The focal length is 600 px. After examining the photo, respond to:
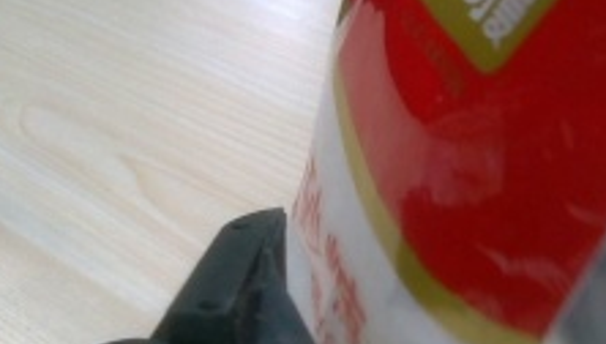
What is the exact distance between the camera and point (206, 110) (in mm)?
364

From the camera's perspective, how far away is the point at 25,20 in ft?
1.426

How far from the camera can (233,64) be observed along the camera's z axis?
16.27 inches

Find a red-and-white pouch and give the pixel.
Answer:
[498, 159]

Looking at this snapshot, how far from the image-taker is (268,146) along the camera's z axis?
34.0 cm

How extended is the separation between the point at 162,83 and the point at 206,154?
79 mm

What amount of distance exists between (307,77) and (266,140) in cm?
8.2

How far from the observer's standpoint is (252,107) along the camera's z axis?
0.372 m

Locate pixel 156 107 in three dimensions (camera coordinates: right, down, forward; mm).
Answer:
(-84, -37, 361)

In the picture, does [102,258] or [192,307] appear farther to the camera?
[102,258]

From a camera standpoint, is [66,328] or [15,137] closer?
[66,328]

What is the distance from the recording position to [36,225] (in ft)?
0.902

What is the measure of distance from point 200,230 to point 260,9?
0.854ft

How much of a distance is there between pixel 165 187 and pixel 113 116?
0.071 m

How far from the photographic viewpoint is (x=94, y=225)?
27.8 centimetres

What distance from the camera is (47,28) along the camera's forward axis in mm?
429

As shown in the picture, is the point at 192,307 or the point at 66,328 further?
the point at 66,328

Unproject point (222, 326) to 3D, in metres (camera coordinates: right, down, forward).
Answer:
(-0.010, 0.019, 0.072)
